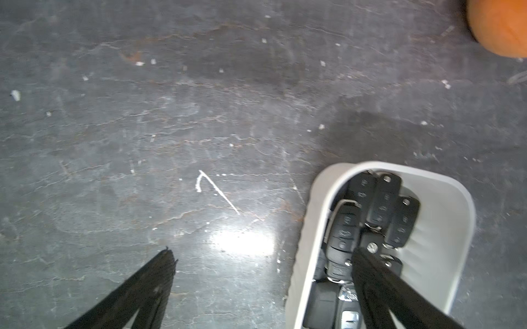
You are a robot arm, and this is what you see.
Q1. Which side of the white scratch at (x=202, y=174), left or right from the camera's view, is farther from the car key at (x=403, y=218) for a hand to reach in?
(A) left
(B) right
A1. (A)

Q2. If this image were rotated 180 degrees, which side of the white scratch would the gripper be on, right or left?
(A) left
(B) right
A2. (A)

